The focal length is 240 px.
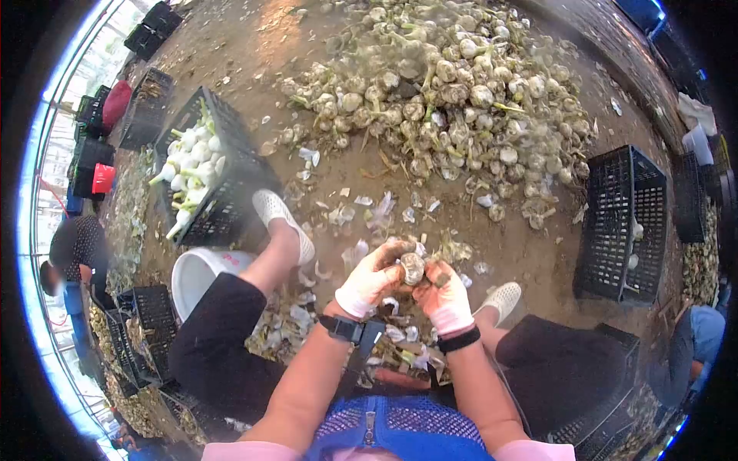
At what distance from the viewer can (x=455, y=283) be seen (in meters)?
0.356

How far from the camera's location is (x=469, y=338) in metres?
0.308

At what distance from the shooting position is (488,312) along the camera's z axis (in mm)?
530

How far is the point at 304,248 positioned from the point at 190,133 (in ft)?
1.663

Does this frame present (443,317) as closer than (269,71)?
Yes

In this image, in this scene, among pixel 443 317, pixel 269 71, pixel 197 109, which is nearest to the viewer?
pixel 443 317

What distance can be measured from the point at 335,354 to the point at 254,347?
39.6cm

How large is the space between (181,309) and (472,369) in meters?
0.691

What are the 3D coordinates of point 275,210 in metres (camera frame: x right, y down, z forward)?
(-0.266, -0.052, 0.566)

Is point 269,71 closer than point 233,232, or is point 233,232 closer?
point 233,232

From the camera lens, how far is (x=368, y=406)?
0.796ft

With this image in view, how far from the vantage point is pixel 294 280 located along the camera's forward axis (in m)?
0.645

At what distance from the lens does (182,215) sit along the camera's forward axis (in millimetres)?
468

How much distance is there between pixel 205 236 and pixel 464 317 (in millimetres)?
676

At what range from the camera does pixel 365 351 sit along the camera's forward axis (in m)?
0.350

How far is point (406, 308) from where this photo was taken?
23.26 inches

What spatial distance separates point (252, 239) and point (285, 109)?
45.7 cm

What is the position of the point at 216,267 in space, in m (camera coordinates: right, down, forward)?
(-0.364, 0.085, 0.435)

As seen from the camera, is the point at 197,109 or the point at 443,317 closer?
the point at 443,317

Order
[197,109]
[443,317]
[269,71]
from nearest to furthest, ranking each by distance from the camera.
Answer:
[443,317]
[197,109]
[269,71]

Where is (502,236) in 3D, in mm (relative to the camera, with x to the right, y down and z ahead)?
(342, 19, 585)

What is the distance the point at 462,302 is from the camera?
1.107ft

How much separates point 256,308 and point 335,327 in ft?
0.725
